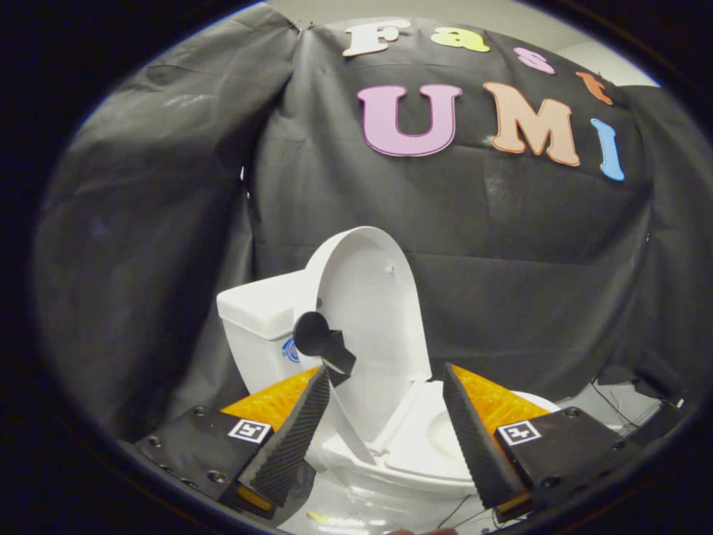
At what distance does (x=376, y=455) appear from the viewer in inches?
10.73

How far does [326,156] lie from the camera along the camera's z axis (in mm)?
663

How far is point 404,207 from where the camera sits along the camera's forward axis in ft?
2.15

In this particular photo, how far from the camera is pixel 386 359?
0.42 m

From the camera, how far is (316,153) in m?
0.67

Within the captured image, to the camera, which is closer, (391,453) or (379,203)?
(391,453)

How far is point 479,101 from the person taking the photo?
1.598 ft

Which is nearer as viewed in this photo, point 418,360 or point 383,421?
point 383,421

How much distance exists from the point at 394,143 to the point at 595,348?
1.15 metres

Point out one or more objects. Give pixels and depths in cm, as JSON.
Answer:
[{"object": "small black-and-white square sticker", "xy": [249, 429], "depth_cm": 6.5}]

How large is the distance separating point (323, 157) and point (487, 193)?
49.7 centimetres

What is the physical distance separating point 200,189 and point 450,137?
672 mm

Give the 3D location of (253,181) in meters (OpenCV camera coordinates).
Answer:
(-0.331, -0.305, 0.673)

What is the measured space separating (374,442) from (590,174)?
3.354ft

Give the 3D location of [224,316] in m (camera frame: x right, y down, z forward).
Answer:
(-0.189, 0.075, 0.302)

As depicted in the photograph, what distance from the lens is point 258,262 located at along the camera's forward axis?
0.72 metres

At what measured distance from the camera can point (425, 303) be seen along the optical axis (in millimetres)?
689

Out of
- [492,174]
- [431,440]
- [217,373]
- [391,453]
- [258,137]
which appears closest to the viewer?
[391,453]
